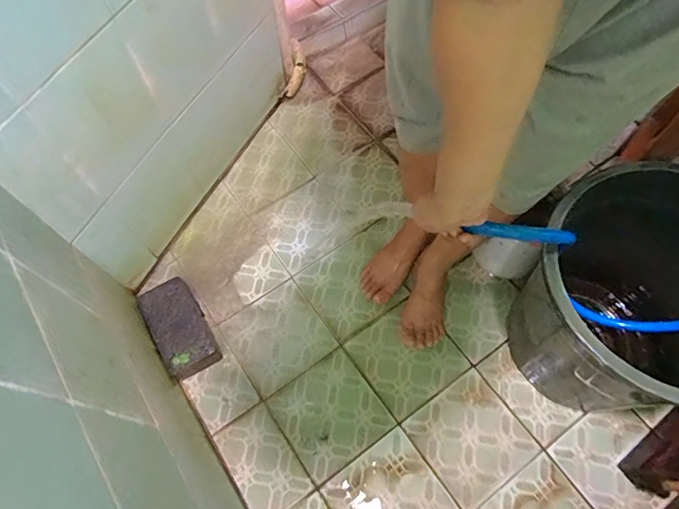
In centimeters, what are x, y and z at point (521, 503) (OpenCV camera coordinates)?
(35.1, 48.0, 89.4)

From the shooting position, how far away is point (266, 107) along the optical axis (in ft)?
4.208

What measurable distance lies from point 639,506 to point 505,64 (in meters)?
0.944

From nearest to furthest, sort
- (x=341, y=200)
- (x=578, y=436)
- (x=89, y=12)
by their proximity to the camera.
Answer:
(x=89, y=12) < (x=578, y=436) < (x=341, y=200)

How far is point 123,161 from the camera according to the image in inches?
35.35

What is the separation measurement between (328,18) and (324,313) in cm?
89.7

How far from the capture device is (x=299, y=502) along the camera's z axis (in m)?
0.901

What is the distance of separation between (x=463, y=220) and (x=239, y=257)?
711mm

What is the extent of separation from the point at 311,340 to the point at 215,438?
0.283 m

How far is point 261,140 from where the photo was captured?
1283mm

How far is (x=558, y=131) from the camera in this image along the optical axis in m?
0.603

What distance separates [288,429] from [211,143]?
0.690m

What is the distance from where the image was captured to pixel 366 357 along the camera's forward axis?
103.2cm

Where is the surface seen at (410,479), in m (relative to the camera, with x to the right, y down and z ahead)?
(0.140, 0.445, 0.918)

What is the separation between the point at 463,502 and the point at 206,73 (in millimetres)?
1024

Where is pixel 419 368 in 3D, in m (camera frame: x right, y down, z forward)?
(0.177, 0.251, 1.024)

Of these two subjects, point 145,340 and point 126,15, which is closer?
point 126,15

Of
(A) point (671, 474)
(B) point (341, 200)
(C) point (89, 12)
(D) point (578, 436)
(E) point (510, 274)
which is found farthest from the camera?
(B) point (341, 200)

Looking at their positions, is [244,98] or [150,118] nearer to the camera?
[150,118]

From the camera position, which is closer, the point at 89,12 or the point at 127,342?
the point at 89,12

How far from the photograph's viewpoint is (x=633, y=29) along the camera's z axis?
47.1 cm

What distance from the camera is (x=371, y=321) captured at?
1066 millimetres

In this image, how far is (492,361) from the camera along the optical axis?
102.1cm
